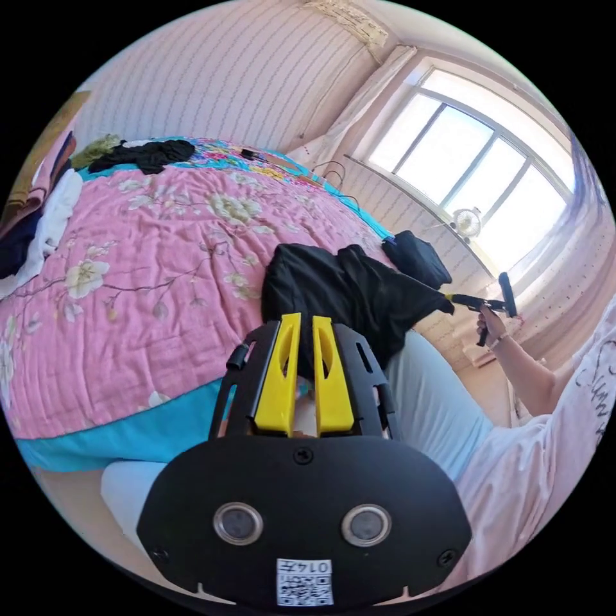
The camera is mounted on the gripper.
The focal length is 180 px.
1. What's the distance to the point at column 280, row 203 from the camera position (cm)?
The camera is 62.8 cm from the point at column 280, row 203.
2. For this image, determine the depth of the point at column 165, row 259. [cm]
Its depth is about 27.1 cm.
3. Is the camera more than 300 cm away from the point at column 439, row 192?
No.
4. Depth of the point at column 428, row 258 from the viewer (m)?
That's 0.748 m.
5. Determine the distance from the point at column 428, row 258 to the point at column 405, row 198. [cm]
Roughly 126.2 cm in a straight line.
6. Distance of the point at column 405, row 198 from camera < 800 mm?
No.
